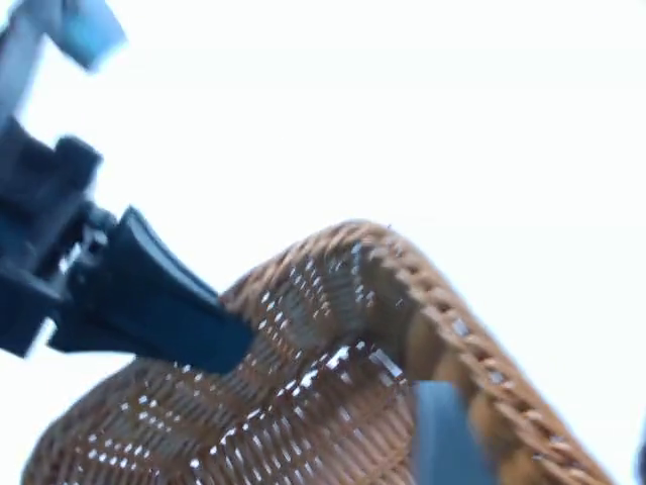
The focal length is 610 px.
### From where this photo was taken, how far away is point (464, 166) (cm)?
Approximately 45.9 cm.

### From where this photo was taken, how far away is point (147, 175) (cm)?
Approximately 47.9 cm.

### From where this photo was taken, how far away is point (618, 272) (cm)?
Approximately 41.8 cm.

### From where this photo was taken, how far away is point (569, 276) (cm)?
Approximately 42.0 cm.

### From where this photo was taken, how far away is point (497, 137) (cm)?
Approximately 46.6 cm.

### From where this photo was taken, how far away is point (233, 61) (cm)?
Approximately 51.5 cm.

